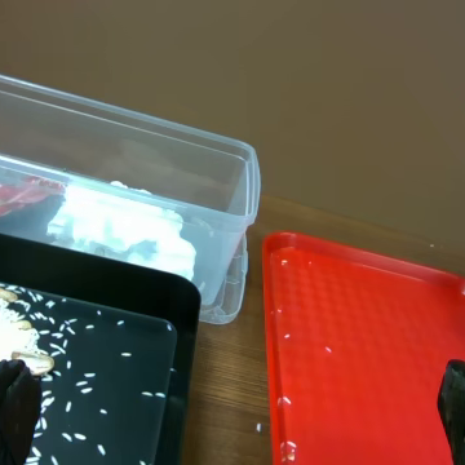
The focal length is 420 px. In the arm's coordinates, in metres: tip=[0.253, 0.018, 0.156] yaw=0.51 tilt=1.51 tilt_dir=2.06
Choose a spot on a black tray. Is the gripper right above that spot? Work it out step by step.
Black tray: pixel (149, 349)
Spot straight below the gripper: below the image
Error right in the image ~ -0.023 m
Error up in the image ~ 0.164 m
Image right, in the arm's axes = (cos(yaw), sin(yaw)) = (cos(0.51), sin(0.51)) = (0.873, 0.488)
Image up, in the arm's axes = (-sin(yaw), cos(yaw)) = (-0.488, 0.873)
Move = error right * image right + error up * image up = -0.023 * (0.873, 0.488) + 0.164 * (-0.488, 0.873) = (-0.100, 0.132) m
Goal = tip + move = (0.253, 0.018) + (-0.100, 0.132) = (0.153, 0.150) m
Distance to move = sqrt((-0.100)**2 + 0.132**2) = 0.166 m
Lined up (within 0.02 m)? 0.166 >= 0.02, so no
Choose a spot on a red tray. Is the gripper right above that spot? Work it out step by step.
Red tray: pixel (381, 349)
Spot straight below the gripper: below the image
Error right in the image ~ 0.183 m
Error up in the image ~ 0.217 m
Image right, in the arm's axes = (cos(yaw), sin(yaw)) = (cos(0.51), sin(0.51)) = (0.873, 0.488)
Image up, in the arm's axes = (-sin(yaw), cos(yaw)) = (-0.488, 0.873)
Move = error right * image right + error up * image up = 0.183 * (0.873, 0.488) + 0.217 * (-0.488, 0.873) = (0.054, 0.279) m
Goal = tip + move = (0.253, 0.018) + (0.054, 0.279) = (0.307, 0.297) m
Distance to move = sqrt(0.054**2 + 0.279**2) = 0.284 m
Lined up (within 0.02 m)? 0.284 >= 0.02, so no
